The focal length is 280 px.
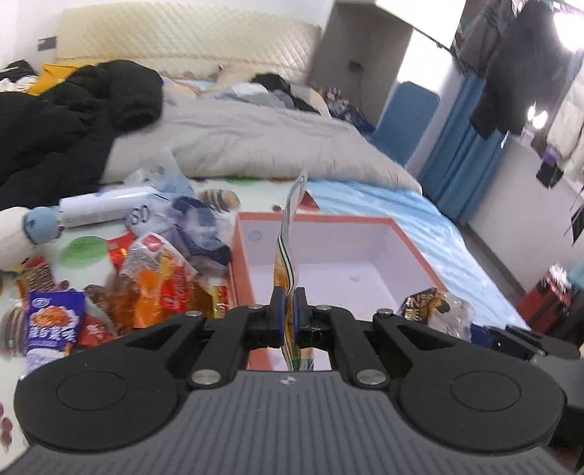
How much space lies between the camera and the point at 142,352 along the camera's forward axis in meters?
0.065

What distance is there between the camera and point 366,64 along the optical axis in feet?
5.722

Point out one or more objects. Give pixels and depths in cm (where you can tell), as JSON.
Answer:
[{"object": "flat green-and-orange snack bag", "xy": [282, 272]}, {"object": "blue-and-white bag", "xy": [51, 323]}, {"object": "orange box", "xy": [413, 248], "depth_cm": 46.2}, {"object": "white tube", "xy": [103, 211], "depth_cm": 44.0}, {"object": "black jacket", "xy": [66, 117], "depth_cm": 43.9}, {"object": "plush toy", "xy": [13, 237]}]

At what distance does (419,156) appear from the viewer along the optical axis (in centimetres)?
212.6

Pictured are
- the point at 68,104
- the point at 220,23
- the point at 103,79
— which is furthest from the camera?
the point at 220,23

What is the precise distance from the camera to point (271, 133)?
82.9 cm

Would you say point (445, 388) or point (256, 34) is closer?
point (445, 388)

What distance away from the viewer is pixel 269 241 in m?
0.470

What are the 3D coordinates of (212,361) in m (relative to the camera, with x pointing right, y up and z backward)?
(-0.021, -0.033, -0.067)

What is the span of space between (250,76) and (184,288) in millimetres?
1485

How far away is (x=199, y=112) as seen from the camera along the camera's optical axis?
2.494 ft

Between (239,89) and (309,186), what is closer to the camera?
(309,186)

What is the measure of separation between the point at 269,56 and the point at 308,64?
0.970ft

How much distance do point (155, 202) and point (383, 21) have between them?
1.951 metres

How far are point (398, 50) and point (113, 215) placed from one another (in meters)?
1.883

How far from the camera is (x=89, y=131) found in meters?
0.514

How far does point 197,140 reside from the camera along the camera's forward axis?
2.129ft

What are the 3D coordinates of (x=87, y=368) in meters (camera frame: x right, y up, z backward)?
(-0.053, -0.035, -0.053)
